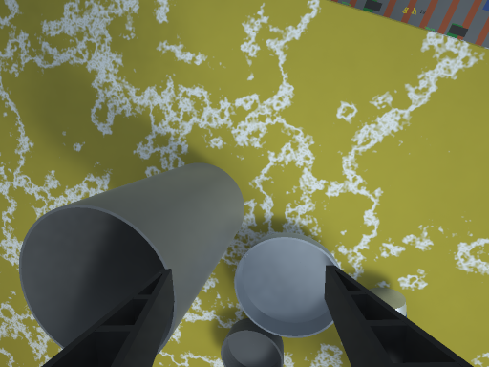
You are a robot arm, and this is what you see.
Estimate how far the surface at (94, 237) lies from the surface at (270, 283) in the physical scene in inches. About 9 inches
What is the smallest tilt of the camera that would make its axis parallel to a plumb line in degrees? About 17°
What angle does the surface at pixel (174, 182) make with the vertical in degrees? About 0°
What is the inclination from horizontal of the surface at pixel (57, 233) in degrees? About 90°
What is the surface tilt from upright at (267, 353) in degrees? About 90°
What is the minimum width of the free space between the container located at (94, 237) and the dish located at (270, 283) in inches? About 1 inch
